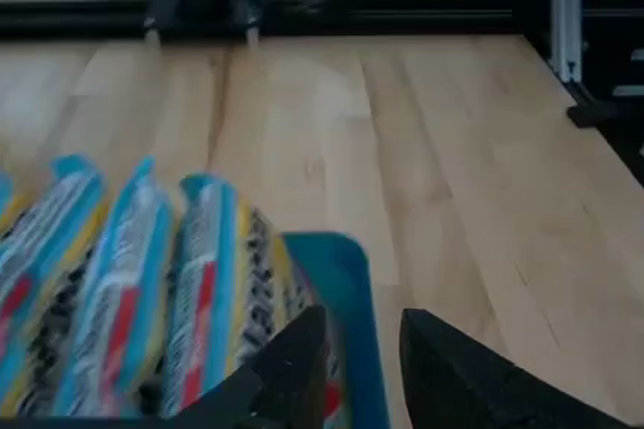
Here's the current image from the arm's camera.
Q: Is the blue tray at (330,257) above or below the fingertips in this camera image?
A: In the camera image, the blue tray at (330,257) is above the fingertips.
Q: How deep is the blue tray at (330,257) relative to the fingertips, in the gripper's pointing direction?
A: Looks like 116 millimetres.
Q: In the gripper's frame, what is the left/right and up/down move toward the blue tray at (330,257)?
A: Move 8 millimetres left and 26 millimetres down.
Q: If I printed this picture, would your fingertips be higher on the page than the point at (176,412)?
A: Yes.
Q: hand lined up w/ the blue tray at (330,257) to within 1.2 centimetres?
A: no
